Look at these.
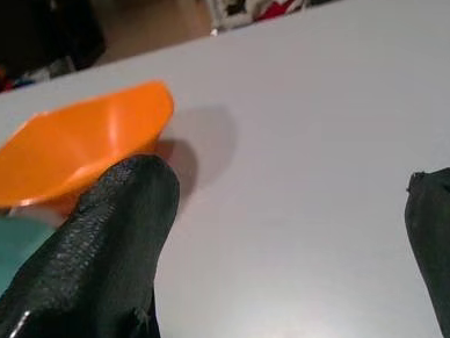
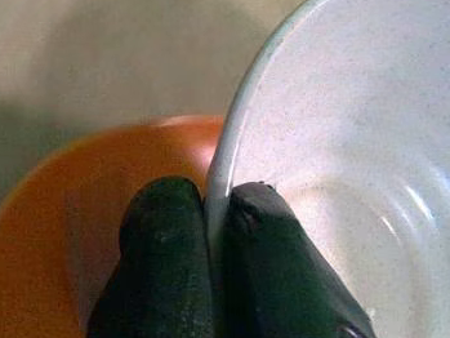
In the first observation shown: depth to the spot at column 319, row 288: 26 cm.
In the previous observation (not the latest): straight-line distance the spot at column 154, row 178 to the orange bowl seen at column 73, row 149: 38 cm.
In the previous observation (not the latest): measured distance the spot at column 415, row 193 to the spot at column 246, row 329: 18 cm.
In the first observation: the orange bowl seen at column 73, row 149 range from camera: 45 cm.
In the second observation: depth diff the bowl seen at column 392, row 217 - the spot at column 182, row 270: 11 cm.
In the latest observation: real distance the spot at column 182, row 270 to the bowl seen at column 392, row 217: 12 cm.
